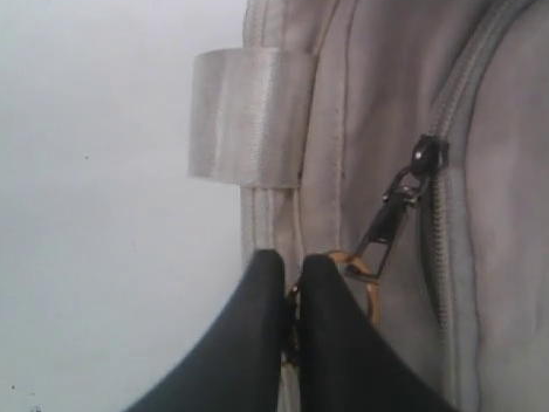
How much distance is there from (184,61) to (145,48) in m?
0.022

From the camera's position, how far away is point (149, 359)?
303 mm

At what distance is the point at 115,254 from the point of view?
11.99 inches

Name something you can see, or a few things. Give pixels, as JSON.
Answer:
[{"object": "gold charm", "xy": [371, 303]}]

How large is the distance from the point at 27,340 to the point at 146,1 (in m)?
0.185

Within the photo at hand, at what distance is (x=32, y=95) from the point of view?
308 mm

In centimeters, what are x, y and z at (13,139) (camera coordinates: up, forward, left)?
(3.5, 30.8, 13.6)

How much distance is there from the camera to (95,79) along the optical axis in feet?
1.004

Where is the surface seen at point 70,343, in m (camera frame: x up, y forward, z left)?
(-0.069, 0.305, 0.103)

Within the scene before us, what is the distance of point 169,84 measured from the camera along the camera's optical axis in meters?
0.304

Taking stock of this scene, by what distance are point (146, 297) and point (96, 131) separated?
90 millimetres

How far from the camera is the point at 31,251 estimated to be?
0.307 metres

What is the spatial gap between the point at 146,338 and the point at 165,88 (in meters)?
0.129

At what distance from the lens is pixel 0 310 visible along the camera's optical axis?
12.11 inches

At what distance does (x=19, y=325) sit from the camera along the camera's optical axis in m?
0.307
